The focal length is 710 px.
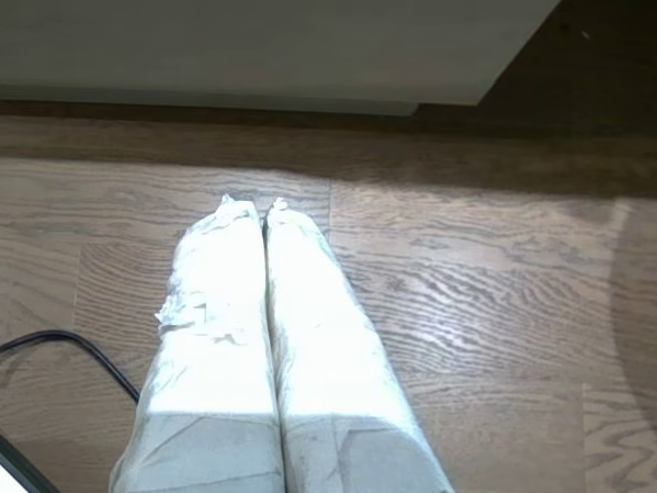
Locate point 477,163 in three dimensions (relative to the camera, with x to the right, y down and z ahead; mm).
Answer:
(178, -102, 924)

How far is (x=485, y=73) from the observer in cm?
76.8

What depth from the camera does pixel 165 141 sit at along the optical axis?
0.880 meters

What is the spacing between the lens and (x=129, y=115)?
881mm

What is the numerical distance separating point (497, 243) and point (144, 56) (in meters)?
0.471

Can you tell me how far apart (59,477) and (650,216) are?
0.768m

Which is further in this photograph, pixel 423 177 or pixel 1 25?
pixel 423 177

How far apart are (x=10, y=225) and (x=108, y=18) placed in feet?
1.050

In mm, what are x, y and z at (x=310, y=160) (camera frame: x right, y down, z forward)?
(-25, -106, 899)

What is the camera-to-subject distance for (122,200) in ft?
2.803

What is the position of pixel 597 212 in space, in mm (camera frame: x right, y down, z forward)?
(317, -40, 929)

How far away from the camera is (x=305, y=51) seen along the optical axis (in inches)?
28.08

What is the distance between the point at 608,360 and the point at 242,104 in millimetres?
524

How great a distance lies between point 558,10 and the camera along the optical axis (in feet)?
3.229

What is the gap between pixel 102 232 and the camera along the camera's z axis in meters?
0.841

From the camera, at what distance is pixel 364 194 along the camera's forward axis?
897 mm

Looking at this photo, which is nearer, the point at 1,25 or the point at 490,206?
the point at 1,25

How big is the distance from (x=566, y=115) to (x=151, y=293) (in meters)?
0.560

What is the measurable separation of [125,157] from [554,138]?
533mm

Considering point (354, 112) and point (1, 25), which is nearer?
point (1, 25)

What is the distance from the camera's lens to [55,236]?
83.1 cm
